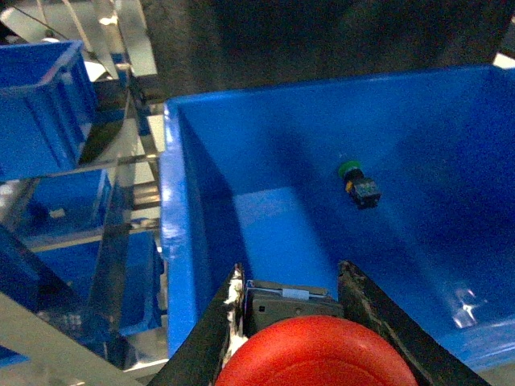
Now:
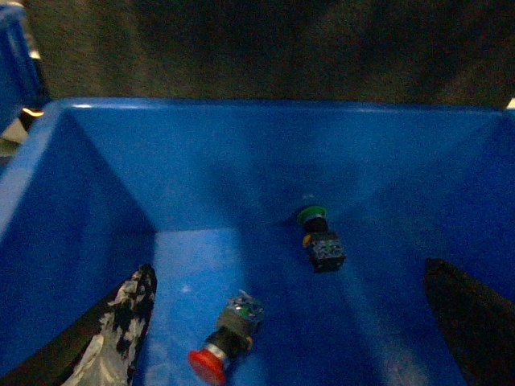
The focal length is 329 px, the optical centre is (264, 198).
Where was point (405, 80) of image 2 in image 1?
[410, 51]
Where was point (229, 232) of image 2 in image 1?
[288, 188]
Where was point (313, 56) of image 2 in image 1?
[341, 44]
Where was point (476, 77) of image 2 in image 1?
[465, 41]
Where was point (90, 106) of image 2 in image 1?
[192, 101]
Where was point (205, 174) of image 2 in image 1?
[269, 144]
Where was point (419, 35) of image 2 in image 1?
[418, 16]
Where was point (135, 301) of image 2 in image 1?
on the gripper
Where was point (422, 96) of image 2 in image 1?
[425, 61]
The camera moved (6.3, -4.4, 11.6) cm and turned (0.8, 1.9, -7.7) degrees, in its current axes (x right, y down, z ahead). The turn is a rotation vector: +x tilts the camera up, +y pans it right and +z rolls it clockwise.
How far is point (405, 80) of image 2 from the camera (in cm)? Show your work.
In image 1: (410, 51)
Lens distortion: small
Without the rotation = (410, 51) rotated by (-0.8, -1.9, 7.7) degrees = (414, 78)
Disparity in x = 414 - 405 = 9 px, too small to triangulate
Estimated depth ≈ 33.5 cm
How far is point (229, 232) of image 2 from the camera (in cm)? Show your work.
In image 1: (288, 188)
Lens distortion: small
Without the rotation = (288, 188) rotated by (-0.8, -1.9, 7.7) degrees = (278, 195)
Disparity in x = 278 - 229 = 49 px
Pixels from centre = 278 - 264 = 14 px
Depth = (focal length · move right - pixels from centre · move ahead) / disparity = (329 · 6.3 - 14 · 11.6) / 49 = (2072.7 - 162.4) / 49 = 1910.3 / 49 = 39.0 cm
